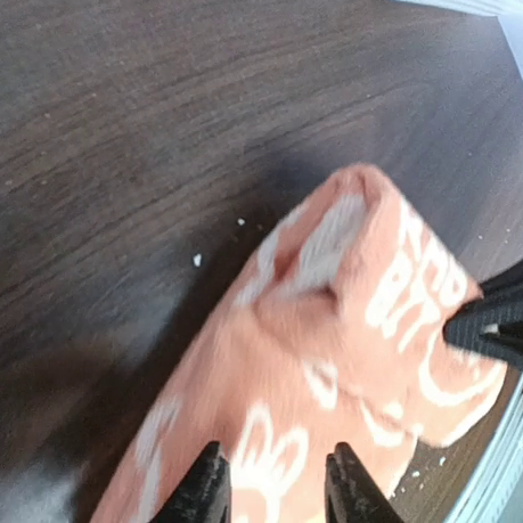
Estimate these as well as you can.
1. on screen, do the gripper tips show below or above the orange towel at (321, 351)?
Below.
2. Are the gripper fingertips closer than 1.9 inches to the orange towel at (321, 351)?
Yes.
